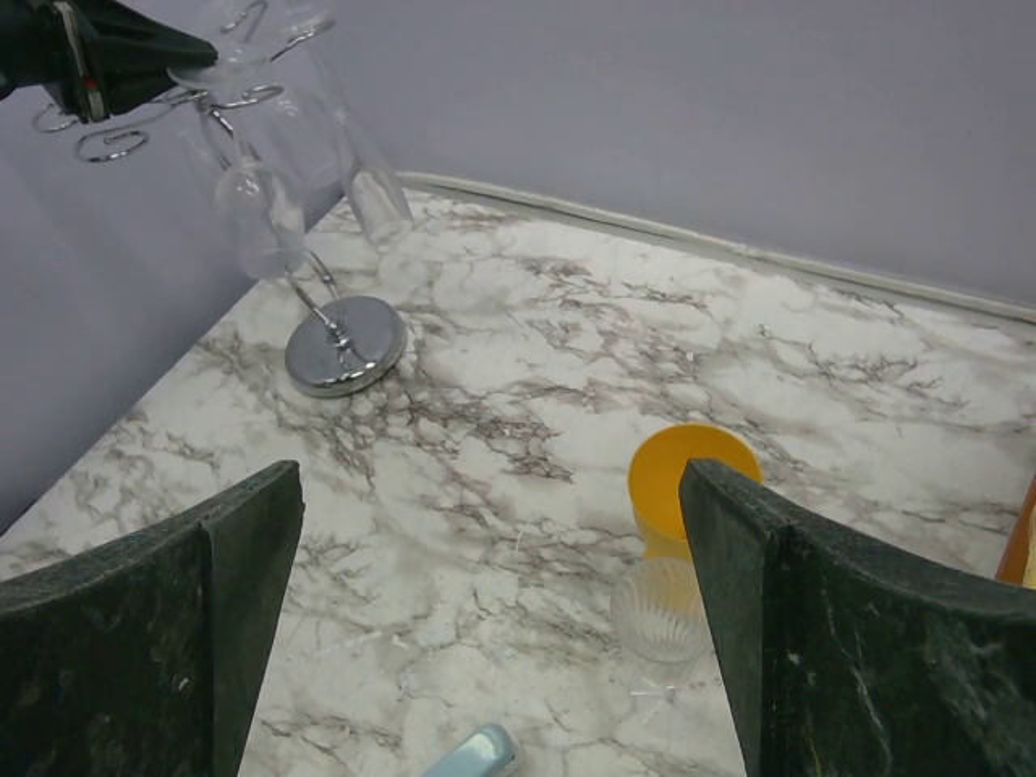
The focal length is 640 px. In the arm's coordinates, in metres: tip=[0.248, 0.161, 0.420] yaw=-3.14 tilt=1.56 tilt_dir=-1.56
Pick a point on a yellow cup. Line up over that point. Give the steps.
Yellow cup: pixel (659, 460)
Going straight down, the gripper lands at: (616, 759)
Error right in the picture ≈ 0.054 m
Error up in the picture ≈ 0.146 m
Picture right, in the arm's axes = (cos(yaw), sin(yaw)) = (cos(-3.14), sin(-3.14)) = (-1.000, -0.002)
Picture up, in the arm's axes = (-sin(yaw), cos(yaw)) = (0.002, -1.000)
Move = error right · picture right + error up · picture up = 0.054 · (-1.000, -0.002) + 0.146 · (0.002, -1.000) = (-0.054, -0.146) m
Target = tip + move = (0.248, 0.161) + (-0.054, -0.146) = (0.194, 0.015) m
Length of the move = √((-0.054)² + (-0.146)²) = 0.156 m
Already lined up (within 0.02 m)? 0.156 ≥ 0.02, so no
